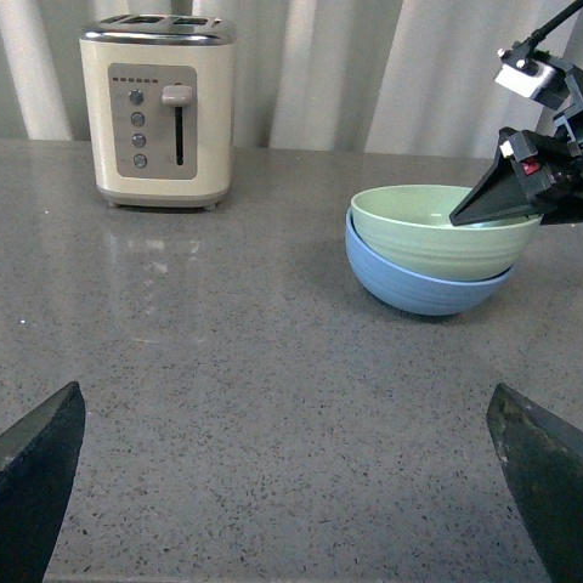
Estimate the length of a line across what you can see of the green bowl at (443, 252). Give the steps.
True size ~ 12.5 cm
Edge pixels: (354, 223), (530, 241)
Size in pixels = sqrt((530 - 354)**2 + (241 - 223)**2) = 177 px
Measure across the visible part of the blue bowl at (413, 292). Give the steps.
True size ~ 11.2 cm
Edge pixels: (346, 249), (485, 299)
Size in pixels = sqrt((485 - 346)**2 + (299 - 249)**2) = 148 px
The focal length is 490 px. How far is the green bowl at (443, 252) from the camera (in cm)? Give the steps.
Distance from the camera = focal length * true size / size in pixels = 490 * 12.5 / 177 = 34.6 cm
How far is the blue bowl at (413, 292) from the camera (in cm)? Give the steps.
Distance from the camera = focal length * true size / size in pixels = 490 * 11.2 / 148 = 37.1 cm
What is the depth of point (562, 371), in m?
0.341
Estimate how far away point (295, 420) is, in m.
0.291
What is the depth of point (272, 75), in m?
0.740
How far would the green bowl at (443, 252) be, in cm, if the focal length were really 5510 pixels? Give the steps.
Distance from the camera = focal length * true size / size in pixels = 5510 * 12.5 / 177 = 389.1 cm
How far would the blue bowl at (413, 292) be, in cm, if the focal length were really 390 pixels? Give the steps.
Distance from the camera = focal length * true size / size in pixels = 390 * 11.2 / 148 = 29.5 cm
